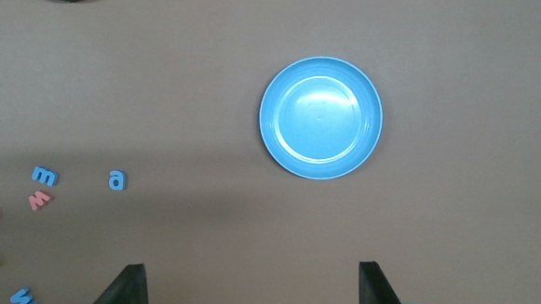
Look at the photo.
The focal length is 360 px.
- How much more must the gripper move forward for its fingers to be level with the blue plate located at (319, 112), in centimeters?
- I'd say 43.8cm.
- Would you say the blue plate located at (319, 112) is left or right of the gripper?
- Right, that's it.
